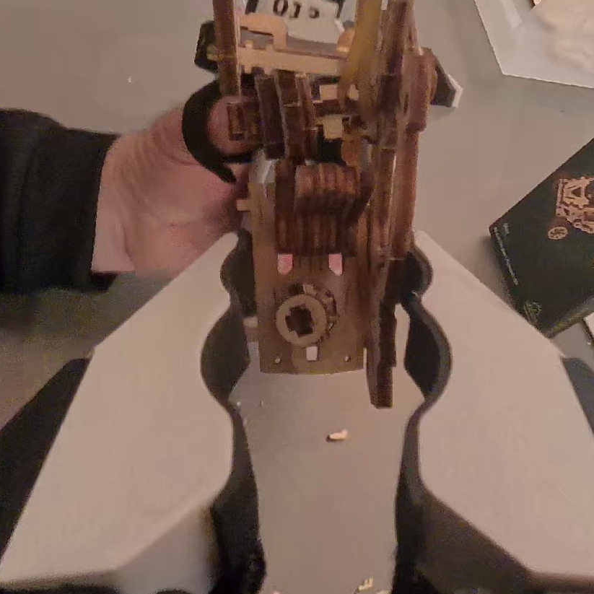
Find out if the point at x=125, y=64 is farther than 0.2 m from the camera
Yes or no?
yes

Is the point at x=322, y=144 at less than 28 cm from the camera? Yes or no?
yes

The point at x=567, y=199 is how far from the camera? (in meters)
0.365

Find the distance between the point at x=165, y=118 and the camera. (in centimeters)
26.2

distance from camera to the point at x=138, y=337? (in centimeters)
9.8

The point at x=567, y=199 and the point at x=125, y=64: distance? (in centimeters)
33.6

